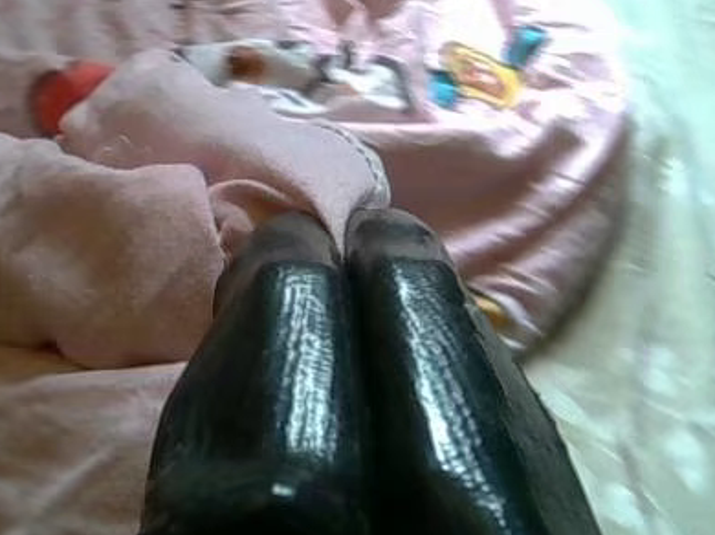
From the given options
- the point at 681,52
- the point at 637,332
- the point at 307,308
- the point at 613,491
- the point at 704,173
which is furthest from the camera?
the point at 681,52

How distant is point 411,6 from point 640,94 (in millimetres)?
203

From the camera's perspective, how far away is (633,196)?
52.6cm

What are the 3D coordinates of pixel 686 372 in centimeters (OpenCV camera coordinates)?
(18.8, 5.9, 44.8)

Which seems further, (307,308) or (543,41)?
(543,41)

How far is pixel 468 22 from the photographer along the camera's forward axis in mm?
596

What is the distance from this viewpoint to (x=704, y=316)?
1.569ft

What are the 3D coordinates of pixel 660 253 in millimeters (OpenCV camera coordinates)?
(197, -10, 502)

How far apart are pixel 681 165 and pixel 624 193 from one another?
0.084 m

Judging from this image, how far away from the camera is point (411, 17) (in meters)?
0.544

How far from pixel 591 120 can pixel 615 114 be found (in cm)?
2.0

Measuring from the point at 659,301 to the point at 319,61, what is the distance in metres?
0.264

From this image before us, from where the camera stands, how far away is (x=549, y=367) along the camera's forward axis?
43.0cm

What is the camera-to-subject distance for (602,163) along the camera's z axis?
47.0 cm

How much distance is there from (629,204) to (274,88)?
10.15 inches

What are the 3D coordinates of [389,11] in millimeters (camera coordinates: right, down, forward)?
(23, -196, 551)

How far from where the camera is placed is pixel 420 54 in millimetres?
517

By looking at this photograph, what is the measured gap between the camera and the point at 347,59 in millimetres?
499

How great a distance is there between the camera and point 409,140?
0.425 m

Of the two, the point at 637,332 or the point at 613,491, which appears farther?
the point at 637,332

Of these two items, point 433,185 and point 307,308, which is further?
point 433,185

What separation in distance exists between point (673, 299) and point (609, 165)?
9.2cm

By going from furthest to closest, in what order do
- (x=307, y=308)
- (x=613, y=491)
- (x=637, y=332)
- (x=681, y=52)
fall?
(x=681, y=52), (x=637, y=332), (x=613, y=491), (x=307, y=308)
